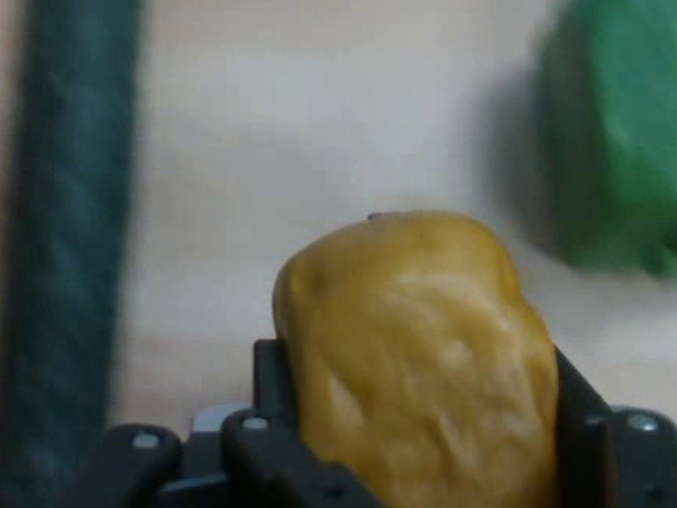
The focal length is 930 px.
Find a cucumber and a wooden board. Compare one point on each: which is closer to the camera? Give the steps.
Cucumber: pixel (68, 222), depth ~ 26.3 cm
Wooden board: pixel (282, 82), depth ~ 30.1 cm
Compare the depths: 26.3 < 30.1
Closer to the camera: cucumber
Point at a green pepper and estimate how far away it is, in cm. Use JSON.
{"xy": [643, 128], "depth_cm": 22.8}
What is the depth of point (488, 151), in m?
0.289
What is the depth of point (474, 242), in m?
0.164
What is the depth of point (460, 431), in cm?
14.4
